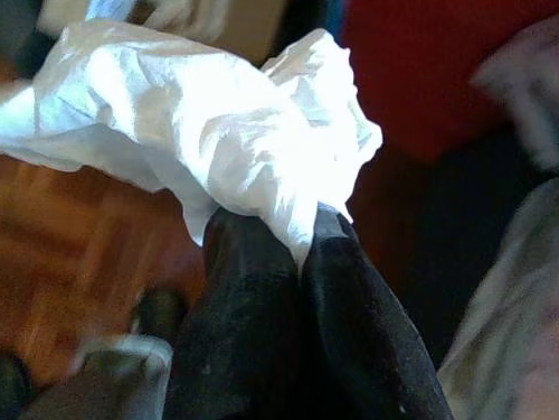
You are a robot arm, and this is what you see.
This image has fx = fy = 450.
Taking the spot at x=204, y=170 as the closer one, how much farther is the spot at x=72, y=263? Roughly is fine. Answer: 58 centimetres.
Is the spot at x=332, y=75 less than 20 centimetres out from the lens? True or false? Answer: True.
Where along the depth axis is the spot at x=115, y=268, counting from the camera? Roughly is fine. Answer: 67 centimetres.
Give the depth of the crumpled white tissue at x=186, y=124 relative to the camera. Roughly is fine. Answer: 8 centimetres.
